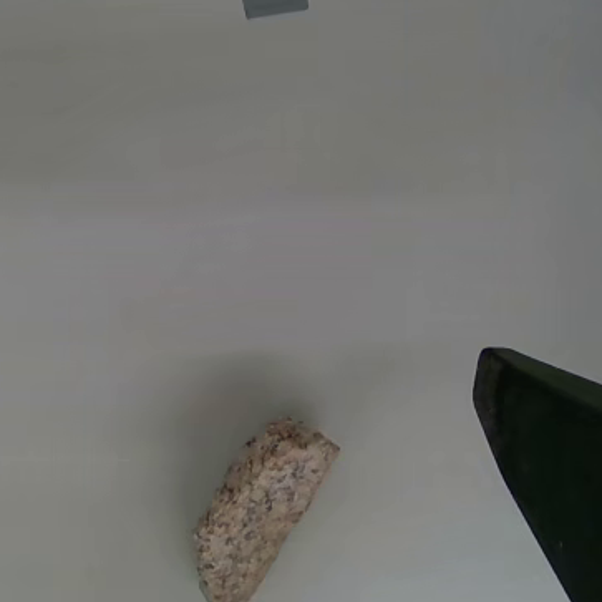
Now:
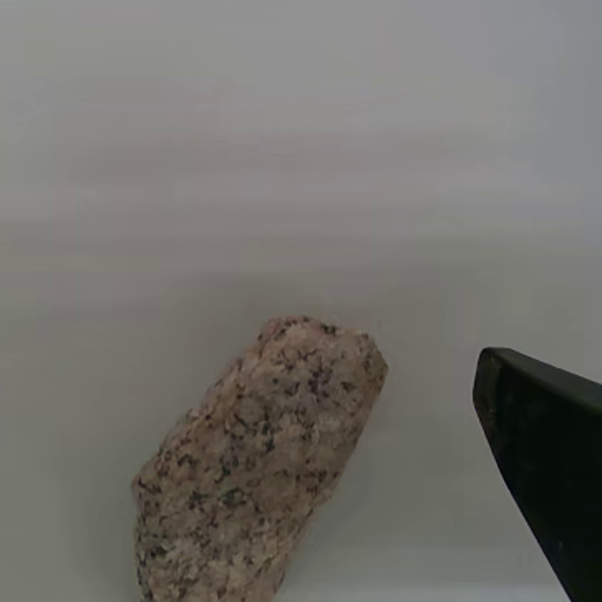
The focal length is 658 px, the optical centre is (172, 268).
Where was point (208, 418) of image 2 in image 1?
[234, 503]
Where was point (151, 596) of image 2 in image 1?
[207, 583]
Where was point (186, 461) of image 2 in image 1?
[223, 525]
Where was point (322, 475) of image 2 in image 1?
[300, 513]
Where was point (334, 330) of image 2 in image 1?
[305, 446]
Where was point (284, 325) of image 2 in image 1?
[276, 442]
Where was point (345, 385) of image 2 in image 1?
[313, 471]
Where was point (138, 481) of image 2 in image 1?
[196, 532]
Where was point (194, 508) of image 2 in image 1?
[228, 544]
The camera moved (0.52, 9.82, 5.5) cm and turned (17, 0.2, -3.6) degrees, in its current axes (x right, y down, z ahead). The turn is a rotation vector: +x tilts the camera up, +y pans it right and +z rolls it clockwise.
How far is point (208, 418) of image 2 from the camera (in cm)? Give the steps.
Same point in image 1: (234, 503)
Lens distortion: small
Corrected for the turn = (234, 503) rotated by (-17, -0.2, 3.6) degrees = (218, 762)
Shift in y = 762 - 418 = 344 px
Pixels from centre = 762 - 268 = 494 px
Depth = (focal length * move down - pixels from centre * move ahead) / shift = (658 * 9.82 - 494 * 5.5) / 344 = (6461.56 - 2717) / 344 = 3744.56 / 344 = 10.9 cm
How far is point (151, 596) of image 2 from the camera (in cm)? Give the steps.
Same point in image 1: (207, 583)
Lens distortion: small
Corrected for the turn = (207, 583) rotated by (-17, -0.2, 3.6) degrees = (181, 875)
Shift in y = 875 - 596 = 279 px
Pixels from centre = 875 - 268 = 607 px
Depth = (focal length * move down - pixels from centre * move ahead) / shift = (658 * 9.82 - 607 * 5.5) / 279 = (6461.56 - 3338.5) / 279 = 3123.06 / 279 = 11.2 cm
